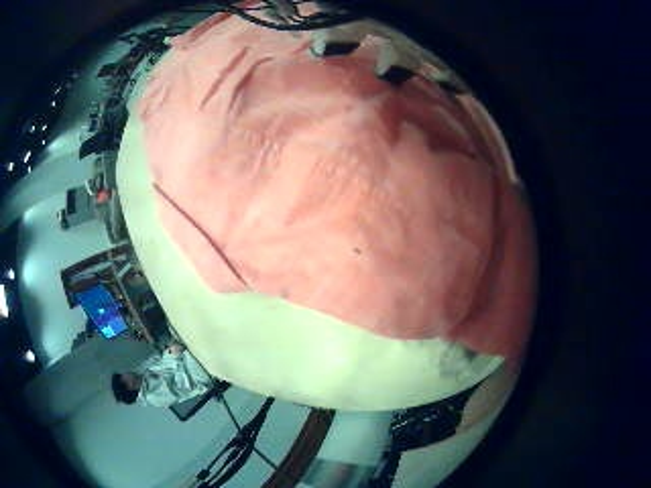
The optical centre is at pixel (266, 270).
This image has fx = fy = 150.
Estimate depth: the spot at pixel (283, 171). 8 centimeters
Looking at this photo, would you say the spot at pixel (206, 249) is nearer to the camera than the spot at pixel (216, 326)? Yes
From the camera's viewpoint, is the spot at pixel (373, 291) closer in than the spot at pixel (218, 332)? Yes
Identify the one closer to the camera: the spot at pixel (340, 283) or the spot at pixel (182, 200). The spot at pixel (340, 283)
Measure the spot at pixel (182, 200) to the spot at pixel (340, 283), straight line. 18 centimeters
